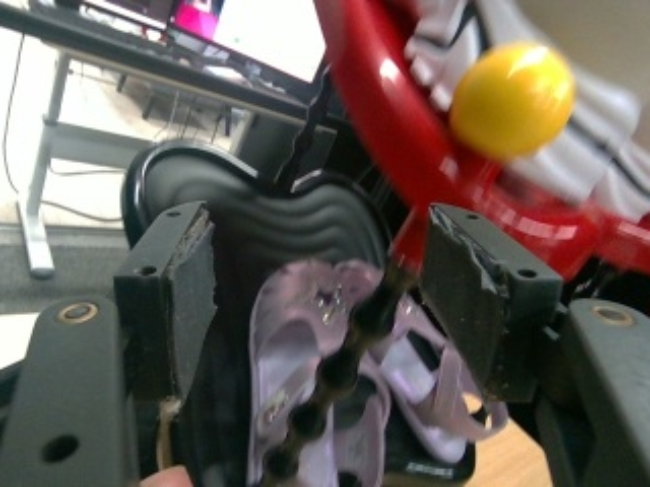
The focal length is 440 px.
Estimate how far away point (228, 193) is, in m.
0.35
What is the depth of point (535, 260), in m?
0.08
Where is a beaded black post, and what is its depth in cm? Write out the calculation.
Position in the image: (372, 313)
Endpoints: (320, 367), (354, 388)
Span in pixels = √((354 - 320)² + (388 - 367)²) = 40 px
Real span ≈ 1.5 cm
Depth = focal length · real span / span in pixels = 440 · 1.5 / 40 = 16.5 cm
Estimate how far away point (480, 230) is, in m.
0.09
